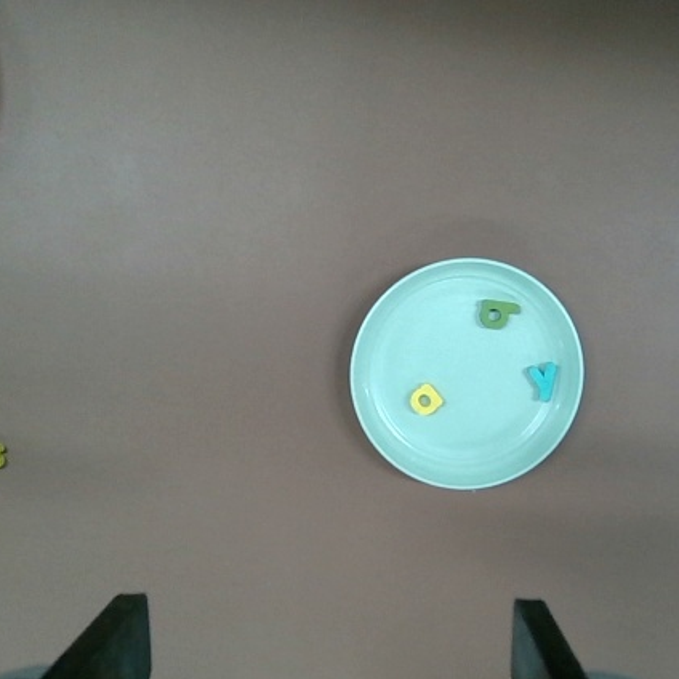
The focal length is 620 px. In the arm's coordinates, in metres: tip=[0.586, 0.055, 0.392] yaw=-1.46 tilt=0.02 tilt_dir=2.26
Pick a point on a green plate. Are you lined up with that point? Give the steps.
Green plate: pixel (391, 386)
Going straight down, the gripper lands at: (369, 399)
Error right in the picture ≈ 0.020 m
Error up in the picture ≈ 0.010 m
Picture right, in the arm's axes = (cos(yaw), sin(yaw)) = (cos(-1.46), sin(-1.46)) = (0.111, -0.994)
Picture up, in the arm's axes = (-sin(yaw), cos(yaw)) = (0.994, 0.111)
Move = error right × picture right + error up × picture up = 0.020 × (0.111, -0.994) + 0.010 × (0.994, 0.111) = (0.012, -0.019) m
Goal = tip + move = (0.586, 0.055) + (0.012, -0.019) = (0.598, 0.036) m
Length of the move = √(0.012² + (-0.019)²) = 0.022 m
Lined up (within 0.02 m)? 0.022 ≥ 0.02, so no
